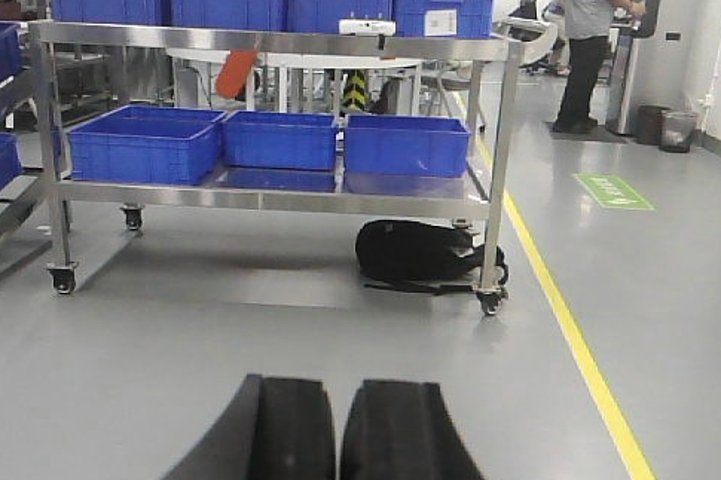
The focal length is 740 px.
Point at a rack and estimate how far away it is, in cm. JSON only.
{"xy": [476, 202], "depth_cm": 228.7}
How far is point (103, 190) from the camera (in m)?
2.314
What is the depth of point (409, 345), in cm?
218.4
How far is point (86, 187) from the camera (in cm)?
231.4
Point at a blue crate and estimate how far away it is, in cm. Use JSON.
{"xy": [136, 144], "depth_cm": 232.5}
